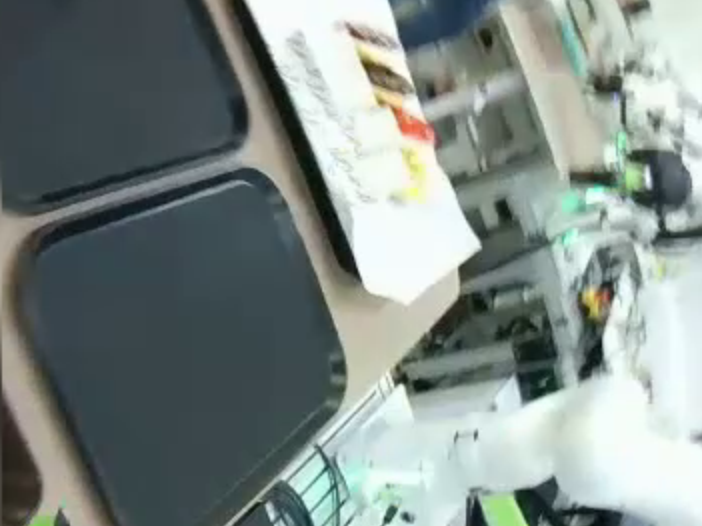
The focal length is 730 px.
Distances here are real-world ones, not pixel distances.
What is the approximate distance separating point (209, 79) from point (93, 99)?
15.7 cm

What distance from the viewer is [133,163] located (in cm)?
56.4

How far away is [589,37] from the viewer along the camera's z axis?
3.00m

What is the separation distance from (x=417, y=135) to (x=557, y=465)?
46.8 centimetres

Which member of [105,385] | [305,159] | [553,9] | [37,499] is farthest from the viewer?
[553,9]

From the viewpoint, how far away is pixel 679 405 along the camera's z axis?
2.25 meters

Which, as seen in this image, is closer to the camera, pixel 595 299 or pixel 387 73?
pixel 387 73

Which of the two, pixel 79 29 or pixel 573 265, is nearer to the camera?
pixel 79 29

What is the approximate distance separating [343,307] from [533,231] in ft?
6.26

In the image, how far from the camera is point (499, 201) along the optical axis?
2693mm

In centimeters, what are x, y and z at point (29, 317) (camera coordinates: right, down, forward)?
(-21.1, 3.5, 44.4)

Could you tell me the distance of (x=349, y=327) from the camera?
78.5 centimetres

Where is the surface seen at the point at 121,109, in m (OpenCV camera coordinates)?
(-0.185, -0.128, 0.564)

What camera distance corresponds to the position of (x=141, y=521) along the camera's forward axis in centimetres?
48.3

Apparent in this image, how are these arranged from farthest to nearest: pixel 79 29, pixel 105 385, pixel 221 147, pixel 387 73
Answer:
pixel 387 73 → pixel 221 147 → pixel 79 29 → pixel 105 385

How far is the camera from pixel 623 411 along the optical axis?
2.820ft

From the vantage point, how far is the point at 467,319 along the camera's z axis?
9.000 ft

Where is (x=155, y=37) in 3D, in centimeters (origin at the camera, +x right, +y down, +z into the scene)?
(-17.3, -20.7, 62.1)

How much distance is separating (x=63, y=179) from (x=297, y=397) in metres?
0.30

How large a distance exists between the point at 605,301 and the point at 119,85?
2451 millimetres

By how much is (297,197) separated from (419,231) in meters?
0.21

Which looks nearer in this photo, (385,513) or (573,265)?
(385,513)

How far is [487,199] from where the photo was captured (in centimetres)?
271.3
